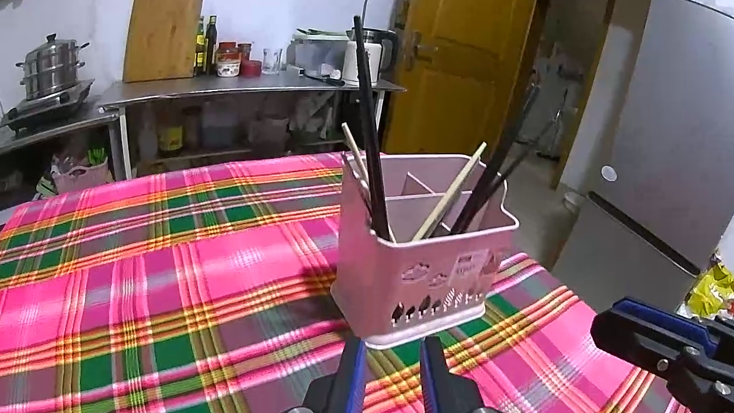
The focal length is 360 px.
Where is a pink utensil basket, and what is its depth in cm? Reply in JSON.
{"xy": [402, 290], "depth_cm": 28.8}
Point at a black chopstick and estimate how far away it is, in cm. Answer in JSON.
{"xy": [366, 100], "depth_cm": 21.2}
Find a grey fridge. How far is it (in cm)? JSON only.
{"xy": [674, 106], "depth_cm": 76.4}
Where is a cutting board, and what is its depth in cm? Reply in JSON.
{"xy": [165, 13], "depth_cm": 97.7}
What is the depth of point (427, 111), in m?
1.659
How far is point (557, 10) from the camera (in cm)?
274.1
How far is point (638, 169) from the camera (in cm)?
92.7
